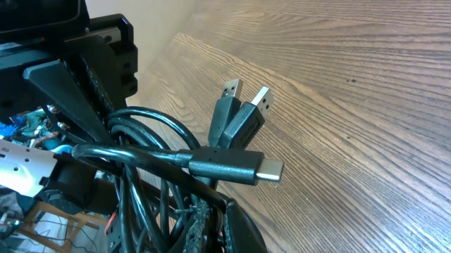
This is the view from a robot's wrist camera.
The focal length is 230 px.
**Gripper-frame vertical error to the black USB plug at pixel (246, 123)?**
Up 0.025 m

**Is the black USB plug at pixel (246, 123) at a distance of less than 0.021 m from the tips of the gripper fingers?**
No

